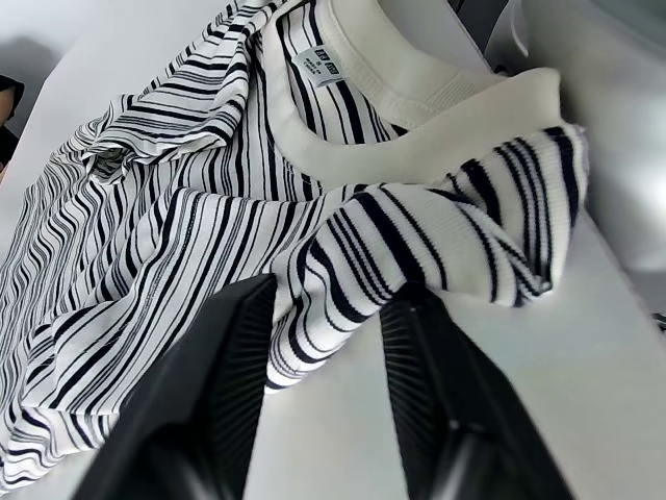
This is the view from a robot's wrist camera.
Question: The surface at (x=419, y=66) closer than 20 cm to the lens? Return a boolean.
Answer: True

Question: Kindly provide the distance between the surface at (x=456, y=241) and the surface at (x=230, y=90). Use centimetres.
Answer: About 18.5 cm, straight-line.

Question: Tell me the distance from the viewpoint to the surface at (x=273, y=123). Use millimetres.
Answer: Estimated at 171 mm.

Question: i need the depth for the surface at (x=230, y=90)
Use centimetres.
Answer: It's 20.0 cm away.

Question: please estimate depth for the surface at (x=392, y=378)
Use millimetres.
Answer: The depth is 78 mm.

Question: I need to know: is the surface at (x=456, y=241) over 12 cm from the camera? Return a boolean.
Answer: False

